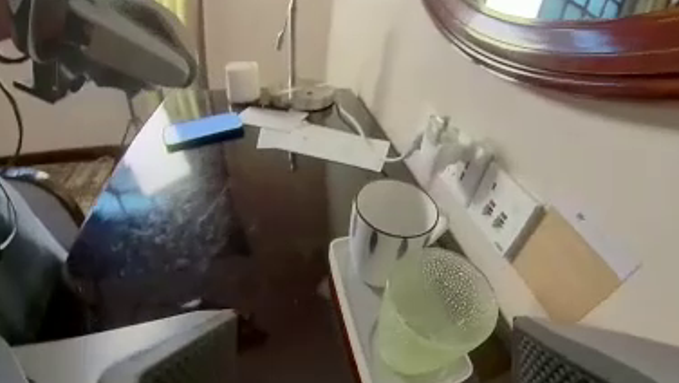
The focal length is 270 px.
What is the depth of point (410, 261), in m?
0.19
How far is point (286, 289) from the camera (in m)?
0.29
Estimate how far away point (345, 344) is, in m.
0.26
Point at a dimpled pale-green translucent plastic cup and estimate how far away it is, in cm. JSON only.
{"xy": [414, 345], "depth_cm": 15.8}
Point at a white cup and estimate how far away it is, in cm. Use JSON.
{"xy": [398, 217], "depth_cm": 25.0}
